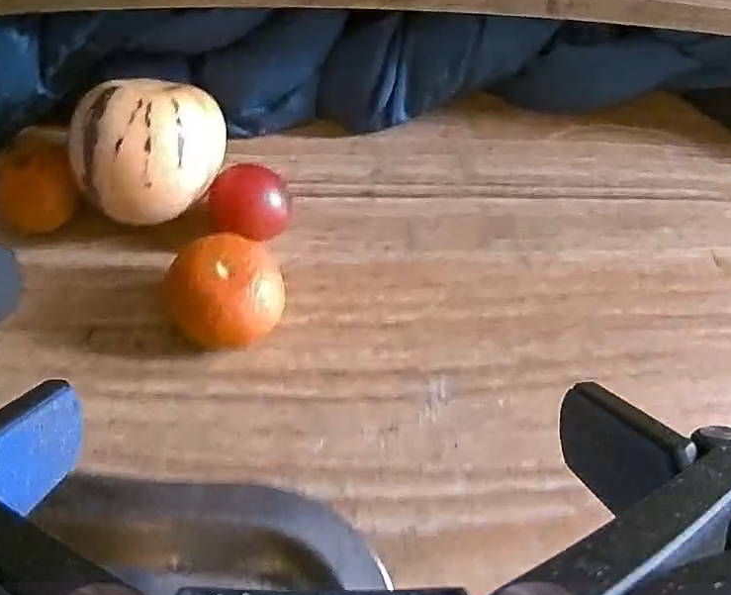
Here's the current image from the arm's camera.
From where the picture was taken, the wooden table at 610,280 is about 23 cm away.
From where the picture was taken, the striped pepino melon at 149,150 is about 20 cm away.
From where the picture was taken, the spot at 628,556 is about 7 cm away.
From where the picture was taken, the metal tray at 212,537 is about 17 cm away.
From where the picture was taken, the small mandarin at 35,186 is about 21 cm away.
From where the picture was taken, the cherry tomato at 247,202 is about 22 cm away.
